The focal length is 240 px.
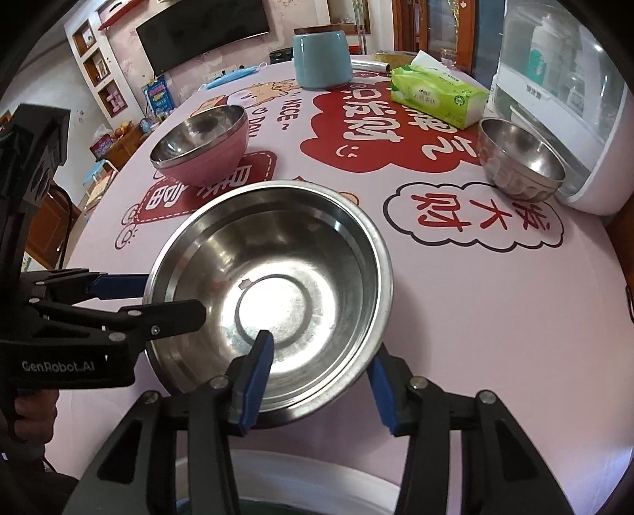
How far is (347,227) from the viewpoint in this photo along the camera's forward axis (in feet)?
0.463

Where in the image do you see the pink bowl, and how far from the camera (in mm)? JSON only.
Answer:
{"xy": [201, 146], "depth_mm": 184}

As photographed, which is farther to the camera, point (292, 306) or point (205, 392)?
point (292, 306)

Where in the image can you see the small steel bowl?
(519, 158)

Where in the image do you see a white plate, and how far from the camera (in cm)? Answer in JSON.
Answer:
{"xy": [317, 475], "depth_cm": 9.6}

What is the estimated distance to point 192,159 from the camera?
0.189 meters

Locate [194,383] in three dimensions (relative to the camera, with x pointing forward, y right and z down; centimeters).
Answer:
(11.3, -6.9, 6.2)

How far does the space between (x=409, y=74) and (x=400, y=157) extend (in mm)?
173

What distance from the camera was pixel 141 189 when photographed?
0.294 m

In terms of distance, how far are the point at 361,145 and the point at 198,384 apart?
0.275m

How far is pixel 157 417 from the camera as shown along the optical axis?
0.181ft

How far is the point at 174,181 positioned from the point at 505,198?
1.342 ft

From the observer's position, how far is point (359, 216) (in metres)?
0.133

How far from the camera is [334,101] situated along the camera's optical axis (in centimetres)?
32.6

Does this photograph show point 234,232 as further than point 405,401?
Yes

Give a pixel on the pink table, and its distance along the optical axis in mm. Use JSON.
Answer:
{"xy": [475, 317], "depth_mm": 144}

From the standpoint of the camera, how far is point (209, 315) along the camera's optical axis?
16.1cm

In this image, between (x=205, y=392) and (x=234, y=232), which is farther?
(x=234, y=232)

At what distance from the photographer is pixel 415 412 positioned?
0.066m

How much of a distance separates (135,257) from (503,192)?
40.9 cm

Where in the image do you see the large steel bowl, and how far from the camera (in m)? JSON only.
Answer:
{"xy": [269, 293], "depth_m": 0.171}

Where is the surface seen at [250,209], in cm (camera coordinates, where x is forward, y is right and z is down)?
(16.4, -4.8, -4.5)
